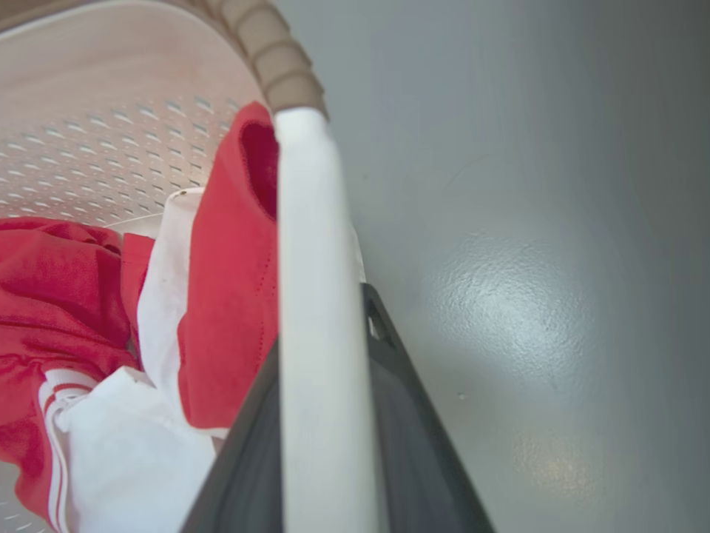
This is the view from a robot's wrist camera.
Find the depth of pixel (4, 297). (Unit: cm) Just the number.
15.7
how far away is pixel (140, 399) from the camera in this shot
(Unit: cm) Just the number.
15.9
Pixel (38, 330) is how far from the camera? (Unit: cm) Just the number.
16.2
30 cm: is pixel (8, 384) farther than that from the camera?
nope
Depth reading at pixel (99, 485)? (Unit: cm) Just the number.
15.9
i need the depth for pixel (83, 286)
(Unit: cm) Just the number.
18.0
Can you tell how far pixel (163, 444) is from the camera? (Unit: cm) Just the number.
15.9
